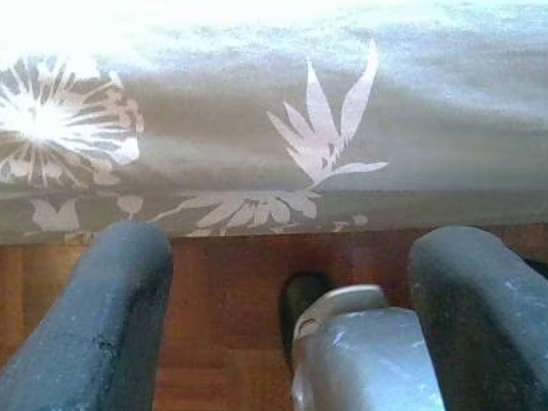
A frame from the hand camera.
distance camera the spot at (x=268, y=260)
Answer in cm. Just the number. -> 66.6
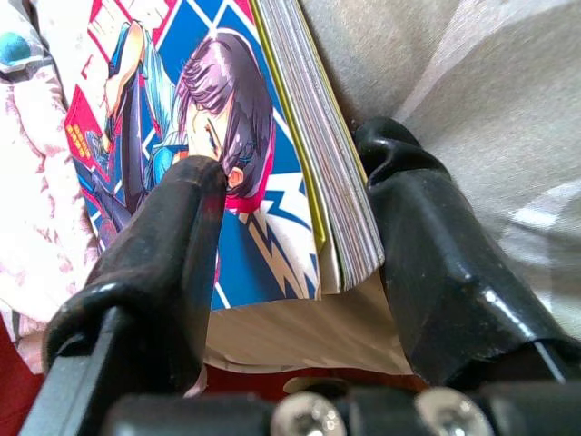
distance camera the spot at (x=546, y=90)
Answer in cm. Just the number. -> 6.8
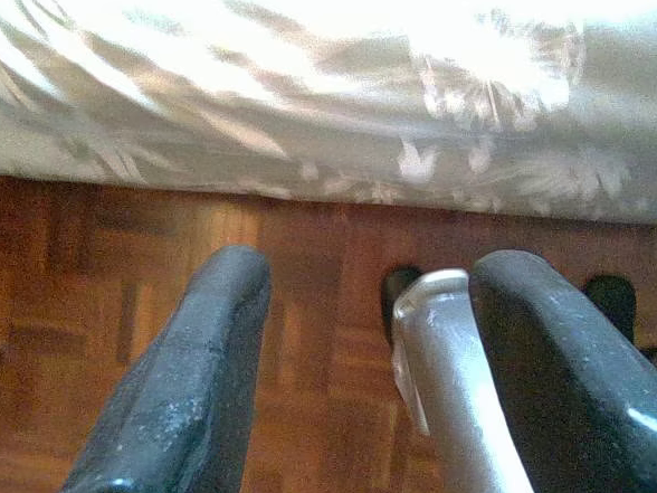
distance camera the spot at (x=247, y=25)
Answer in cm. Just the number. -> 25.4
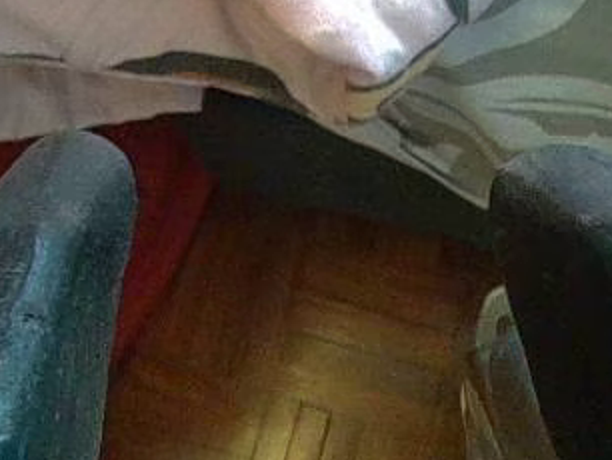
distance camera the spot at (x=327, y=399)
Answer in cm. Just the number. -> 63.2
